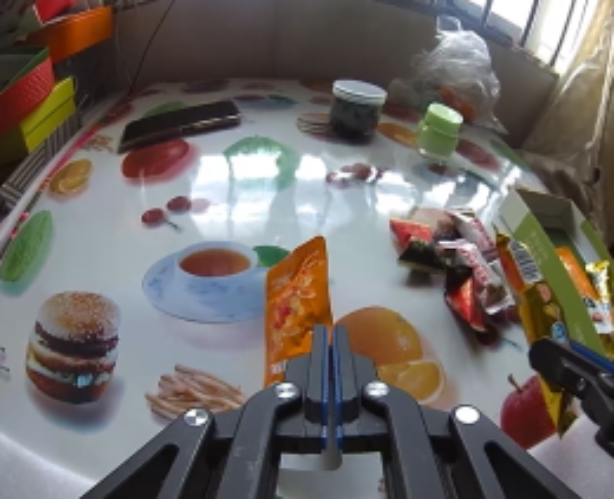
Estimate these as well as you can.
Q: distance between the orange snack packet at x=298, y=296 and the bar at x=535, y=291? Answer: 0.133 m
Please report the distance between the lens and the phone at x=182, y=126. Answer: 0.313 m
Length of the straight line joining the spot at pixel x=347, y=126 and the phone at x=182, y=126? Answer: 0.210 m
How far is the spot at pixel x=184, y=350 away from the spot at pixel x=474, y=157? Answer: 0.438 m
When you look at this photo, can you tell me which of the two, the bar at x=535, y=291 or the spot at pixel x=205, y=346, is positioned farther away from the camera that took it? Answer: the spot at pixel x=205, y=346
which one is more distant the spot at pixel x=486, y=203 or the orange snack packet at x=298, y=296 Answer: the spot at pixel x=486, y=203
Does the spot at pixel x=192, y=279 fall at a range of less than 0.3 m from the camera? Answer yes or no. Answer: yes
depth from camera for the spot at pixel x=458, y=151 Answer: 0.371 m
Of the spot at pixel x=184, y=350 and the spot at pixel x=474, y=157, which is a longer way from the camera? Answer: the spot at pixel x=474, y=157
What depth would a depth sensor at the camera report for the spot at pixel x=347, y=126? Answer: 0.344 m
